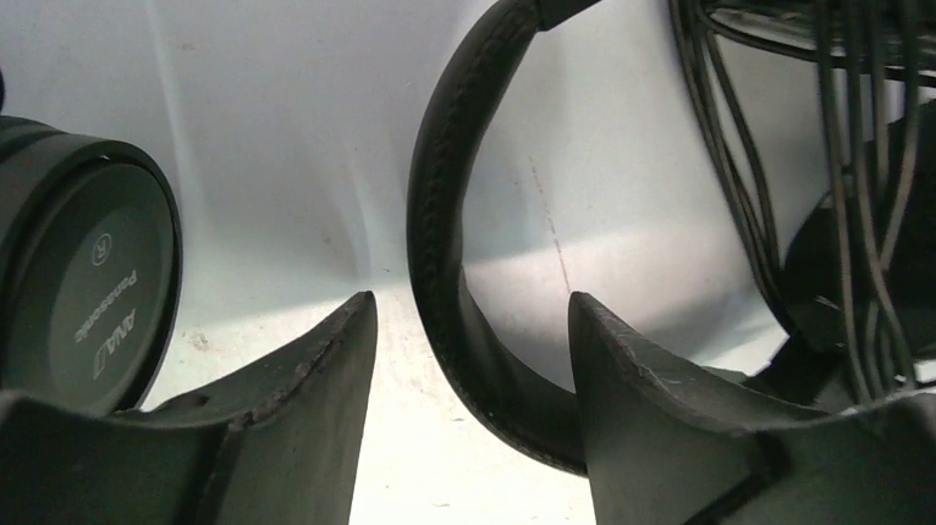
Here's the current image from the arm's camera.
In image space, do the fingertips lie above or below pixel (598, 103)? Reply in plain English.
In the image, the fingertips are below pixel (598, 103).
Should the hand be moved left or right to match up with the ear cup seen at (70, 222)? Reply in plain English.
That's left.
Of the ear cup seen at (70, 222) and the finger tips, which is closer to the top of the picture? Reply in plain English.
The ear cup seen at (70, 222) is closer to the top edge than the finger tips.
